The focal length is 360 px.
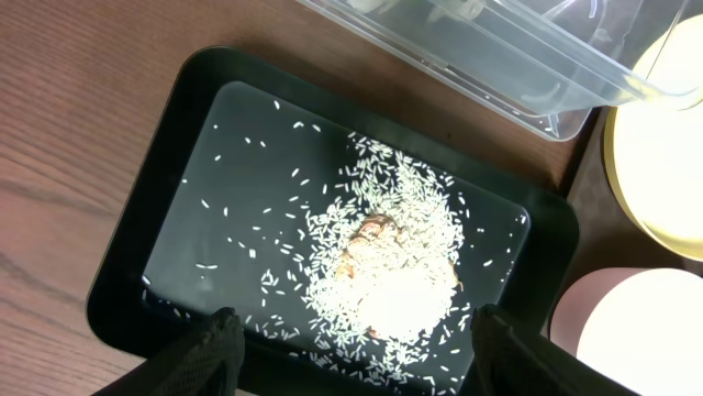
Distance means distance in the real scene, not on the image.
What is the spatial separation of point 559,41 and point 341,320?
214mm

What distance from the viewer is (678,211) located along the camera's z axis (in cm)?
28.0

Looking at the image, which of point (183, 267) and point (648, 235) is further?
point (648, 235)

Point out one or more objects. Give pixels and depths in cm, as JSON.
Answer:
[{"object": "black tray", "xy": [131, 230], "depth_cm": 21.5}]

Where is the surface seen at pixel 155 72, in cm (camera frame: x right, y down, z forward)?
(-13.3, -8.5, 23.7)

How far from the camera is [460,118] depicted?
26.2 centimetres

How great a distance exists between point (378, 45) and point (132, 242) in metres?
0.207

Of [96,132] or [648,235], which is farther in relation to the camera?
[648,235]

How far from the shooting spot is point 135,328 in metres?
0.229

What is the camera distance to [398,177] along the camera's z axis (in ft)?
0.842

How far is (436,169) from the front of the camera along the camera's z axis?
0.851 feet

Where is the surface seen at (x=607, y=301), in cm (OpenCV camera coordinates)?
(16.6, 6.7, 23.0)

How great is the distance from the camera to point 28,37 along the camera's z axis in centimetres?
22.7

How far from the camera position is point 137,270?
0.775 feet

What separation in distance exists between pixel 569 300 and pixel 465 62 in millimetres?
191

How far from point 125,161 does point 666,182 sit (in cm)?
40.1

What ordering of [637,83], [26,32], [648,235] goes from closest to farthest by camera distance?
[637,83], [26,32], [648,235]

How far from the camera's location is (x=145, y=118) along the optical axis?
23.8cm
